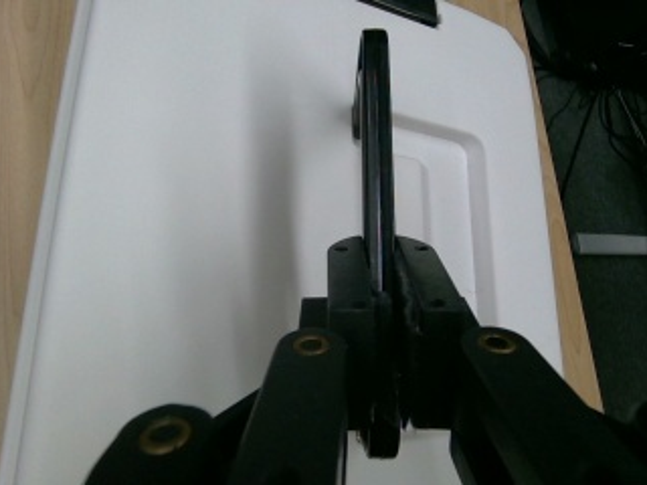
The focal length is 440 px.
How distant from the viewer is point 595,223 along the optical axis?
1.43 meters

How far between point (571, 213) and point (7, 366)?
1.51 m

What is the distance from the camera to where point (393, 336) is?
91 mm

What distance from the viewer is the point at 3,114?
0.938ft

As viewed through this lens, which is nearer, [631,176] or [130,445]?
[130,445]

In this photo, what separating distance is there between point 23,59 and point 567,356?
0.52m

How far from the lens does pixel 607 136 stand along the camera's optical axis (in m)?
1.54

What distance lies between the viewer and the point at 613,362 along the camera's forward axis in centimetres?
132.2

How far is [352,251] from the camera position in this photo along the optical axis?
108mm

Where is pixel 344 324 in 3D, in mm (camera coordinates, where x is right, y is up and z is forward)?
(4, -15, 79)

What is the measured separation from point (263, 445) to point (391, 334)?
0.142ft

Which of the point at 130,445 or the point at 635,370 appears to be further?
the point at 635,370

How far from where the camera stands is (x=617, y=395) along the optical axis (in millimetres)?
1303

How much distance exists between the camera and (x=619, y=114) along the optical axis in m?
1.59

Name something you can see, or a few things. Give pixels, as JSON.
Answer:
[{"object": "thin black handle", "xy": [375, 130]}, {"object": "lid", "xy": [217, 203]}]

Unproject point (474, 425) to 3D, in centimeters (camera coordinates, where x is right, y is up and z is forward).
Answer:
(2.4, -3.0, 7.0)

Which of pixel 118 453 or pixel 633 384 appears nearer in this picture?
pixel 118 453

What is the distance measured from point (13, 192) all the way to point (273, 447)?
0.30m
